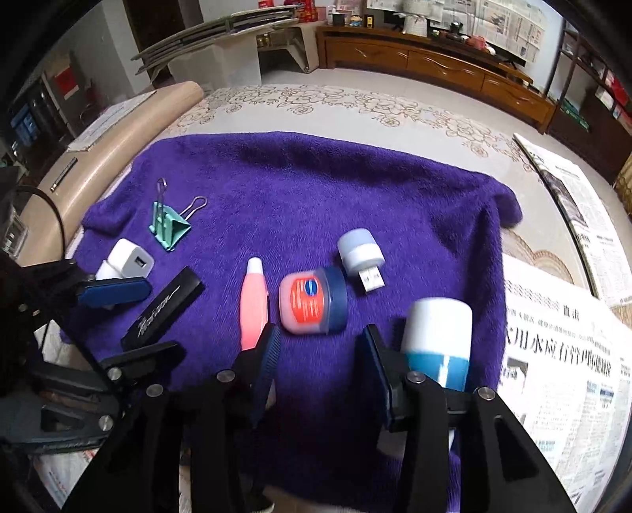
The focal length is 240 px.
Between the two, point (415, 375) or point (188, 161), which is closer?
point (415, 375)

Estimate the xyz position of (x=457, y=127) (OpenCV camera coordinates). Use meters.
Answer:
(0.178, -0.185, 0.241)

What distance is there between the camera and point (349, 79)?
1280mm

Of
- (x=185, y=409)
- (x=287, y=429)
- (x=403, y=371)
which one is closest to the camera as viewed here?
(x=185, y=409)

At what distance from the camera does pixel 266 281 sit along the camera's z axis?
150mm

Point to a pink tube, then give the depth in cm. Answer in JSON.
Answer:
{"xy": [253, 304], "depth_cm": 13.2}

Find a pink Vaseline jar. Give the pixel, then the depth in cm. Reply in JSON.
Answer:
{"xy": [312, 302], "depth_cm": 12.2}

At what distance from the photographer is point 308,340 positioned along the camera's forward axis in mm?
133

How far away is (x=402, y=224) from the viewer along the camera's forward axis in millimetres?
165

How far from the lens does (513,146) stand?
22.8 cm

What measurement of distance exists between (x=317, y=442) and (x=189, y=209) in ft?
0.658

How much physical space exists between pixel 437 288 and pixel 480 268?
0.101 feet

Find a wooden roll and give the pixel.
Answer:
(118, 134)

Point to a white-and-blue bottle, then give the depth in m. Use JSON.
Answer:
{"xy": [438, 339], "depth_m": 0.095}

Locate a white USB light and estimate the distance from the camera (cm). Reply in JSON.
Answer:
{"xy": [361, 256], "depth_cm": 13.0}

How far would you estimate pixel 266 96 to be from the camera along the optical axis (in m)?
0.305

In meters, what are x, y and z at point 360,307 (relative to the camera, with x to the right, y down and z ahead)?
(0.023, 0.022, 0.140)

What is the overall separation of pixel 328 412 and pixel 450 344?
0.071 m

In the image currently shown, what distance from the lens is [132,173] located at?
0.609ft

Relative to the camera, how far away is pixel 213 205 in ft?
0.611

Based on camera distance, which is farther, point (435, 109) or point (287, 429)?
point (435, 109)
